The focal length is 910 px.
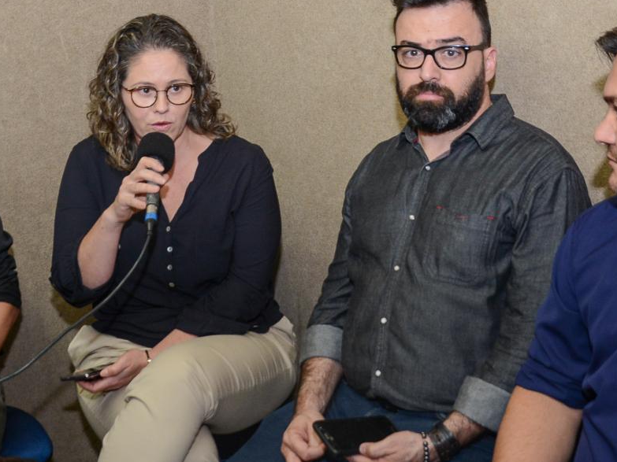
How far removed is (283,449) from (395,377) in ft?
1.01

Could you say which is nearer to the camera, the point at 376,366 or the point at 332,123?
the point at 376,366

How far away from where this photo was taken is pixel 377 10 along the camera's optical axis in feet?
8.67

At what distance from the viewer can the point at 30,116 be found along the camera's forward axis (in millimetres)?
3044

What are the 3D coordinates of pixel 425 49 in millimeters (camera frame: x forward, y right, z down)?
(2149, 281, -438)

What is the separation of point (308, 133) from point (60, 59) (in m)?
0.88

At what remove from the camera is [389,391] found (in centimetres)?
214

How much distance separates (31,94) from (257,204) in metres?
0.93

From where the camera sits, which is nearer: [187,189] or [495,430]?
[495,430]

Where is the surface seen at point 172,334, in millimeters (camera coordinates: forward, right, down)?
(2581, -378, 287)

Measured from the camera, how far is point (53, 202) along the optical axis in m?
3.14

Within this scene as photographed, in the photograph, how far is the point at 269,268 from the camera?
2.64m

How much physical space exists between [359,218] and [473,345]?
1.54 ft

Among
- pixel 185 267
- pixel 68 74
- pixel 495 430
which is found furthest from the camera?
pixel 68 74

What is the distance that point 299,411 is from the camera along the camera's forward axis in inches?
87.8

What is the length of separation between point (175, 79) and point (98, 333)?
2.61ft

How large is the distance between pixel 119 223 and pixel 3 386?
0.98 metres

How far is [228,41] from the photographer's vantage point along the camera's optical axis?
10.9 feet

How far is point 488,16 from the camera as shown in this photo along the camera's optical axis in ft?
7.49

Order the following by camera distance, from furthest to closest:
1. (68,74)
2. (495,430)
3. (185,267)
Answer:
(68,74), (185,267), (495,430)

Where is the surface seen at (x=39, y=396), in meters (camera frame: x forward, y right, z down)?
(3.20, -0.92, 0.57)

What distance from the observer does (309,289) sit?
3.09m

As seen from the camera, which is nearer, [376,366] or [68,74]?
[376,366]
